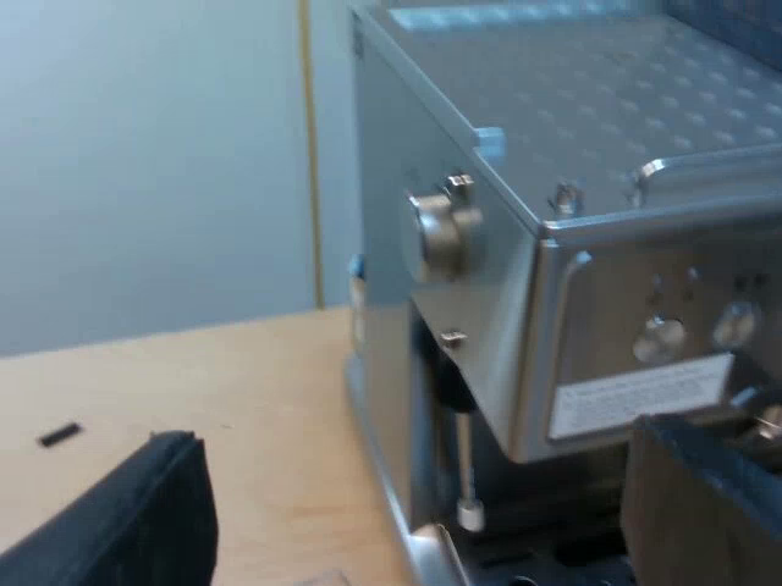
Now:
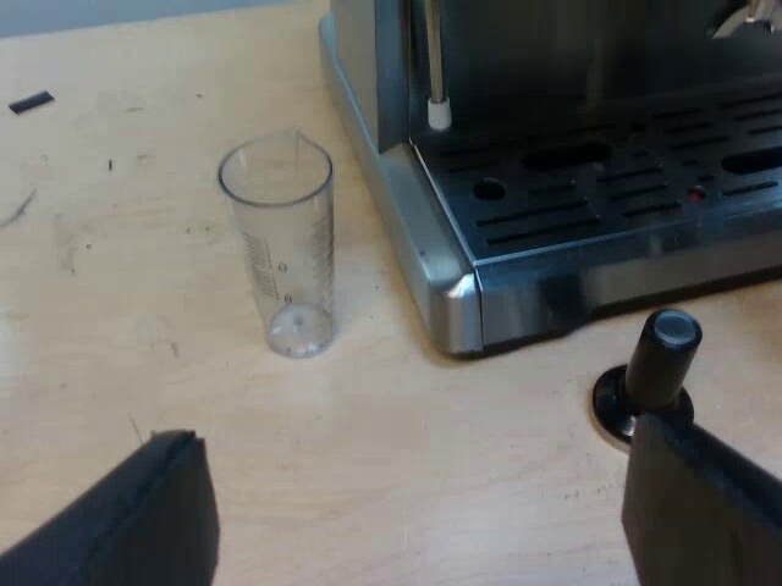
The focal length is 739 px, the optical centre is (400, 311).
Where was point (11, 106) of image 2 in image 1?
[41, 440]
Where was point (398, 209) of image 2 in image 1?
out of view
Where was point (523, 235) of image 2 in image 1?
out of view
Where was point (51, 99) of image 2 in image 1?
[80, 429]
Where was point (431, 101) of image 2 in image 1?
[462, 506]
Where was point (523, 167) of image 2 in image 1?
[555, 562]
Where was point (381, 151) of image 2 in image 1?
[412, 532]
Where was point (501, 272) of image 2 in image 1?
out of view
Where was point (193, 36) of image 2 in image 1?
[222, 350]
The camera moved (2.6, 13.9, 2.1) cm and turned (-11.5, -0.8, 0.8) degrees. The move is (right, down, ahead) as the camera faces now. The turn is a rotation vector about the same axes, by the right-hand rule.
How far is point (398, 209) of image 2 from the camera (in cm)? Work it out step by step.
Same point in image 1: out of view, so can't triangulate
Depth by eye ≈ 41.5 cm
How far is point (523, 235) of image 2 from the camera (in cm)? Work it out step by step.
Same point in image 1: out of view, so can't triangulate
Depth by eye ≈ 39.3 cm
